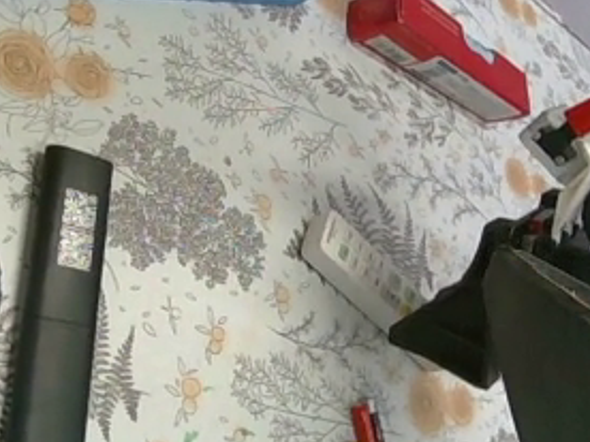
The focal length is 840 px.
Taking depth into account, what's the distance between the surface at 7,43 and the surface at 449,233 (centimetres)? 39 centimetres
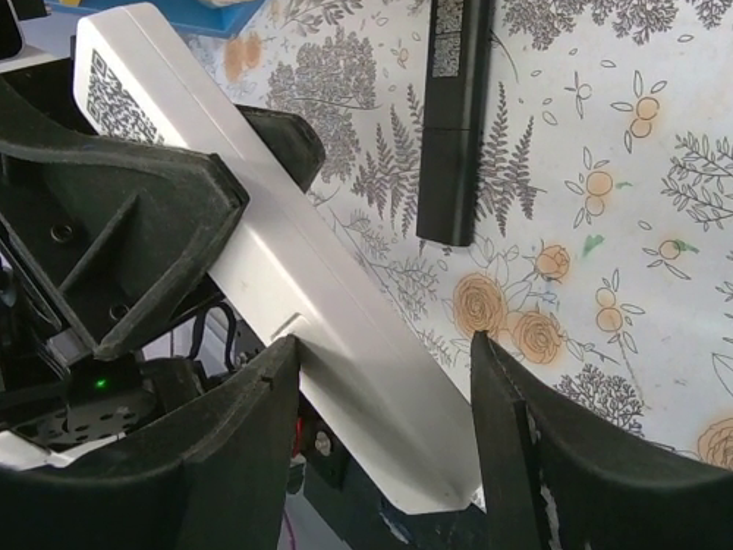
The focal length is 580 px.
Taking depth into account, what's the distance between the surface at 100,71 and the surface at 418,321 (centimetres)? 25 centimetres
